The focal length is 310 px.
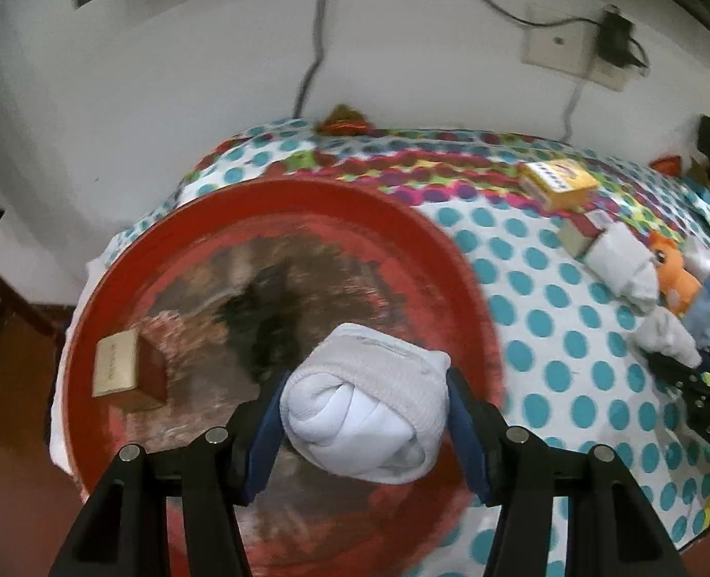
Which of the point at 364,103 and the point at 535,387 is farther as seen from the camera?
the point at 364,103

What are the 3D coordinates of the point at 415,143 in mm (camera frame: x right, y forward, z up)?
(73, 355, 180)

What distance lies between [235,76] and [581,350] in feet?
1.593

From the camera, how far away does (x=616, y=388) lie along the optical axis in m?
0.168

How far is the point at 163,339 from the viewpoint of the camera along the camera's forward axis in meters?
0.225

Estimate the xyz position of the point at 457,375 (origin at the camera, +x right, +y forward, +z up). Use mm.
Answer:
(37, 106, -31)

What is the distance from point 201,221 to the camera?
27.7 centimetres

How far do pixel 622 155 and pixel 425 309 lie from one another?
468 millimetres

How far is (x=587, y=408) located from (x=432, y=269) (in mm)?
158

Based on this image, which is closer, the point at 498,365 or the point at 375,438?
the point at 375,438

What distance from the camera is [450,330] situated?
0.690 feet

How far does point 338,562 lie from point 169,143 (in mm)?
562

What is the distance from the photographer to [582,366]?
7.21 inches

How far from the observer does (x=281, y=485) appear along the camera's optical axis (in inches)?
6.29

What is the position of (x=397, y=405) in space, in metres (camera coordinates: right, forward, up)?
(0.012, 0.087, -0.034)

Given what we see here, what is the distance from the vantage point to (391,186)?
1.006 ft

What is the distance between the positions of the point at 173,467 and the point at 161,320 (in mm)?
208

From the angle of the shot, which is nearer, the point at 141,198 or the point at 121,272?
the point at 121,272

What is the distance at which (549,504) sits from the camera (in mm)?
46

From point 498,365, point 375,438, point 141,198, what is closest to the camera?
point 375,438

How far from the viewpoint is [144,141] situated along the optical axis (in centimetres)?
39.6

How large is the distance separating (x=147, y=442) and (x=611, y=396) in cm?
34.7

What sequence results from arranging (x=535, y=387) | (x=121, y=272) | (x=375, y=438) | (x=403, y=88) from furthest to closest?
(x=403, y=88), (x=121, y=272), (x=535, y=387), (x=375, y=438)
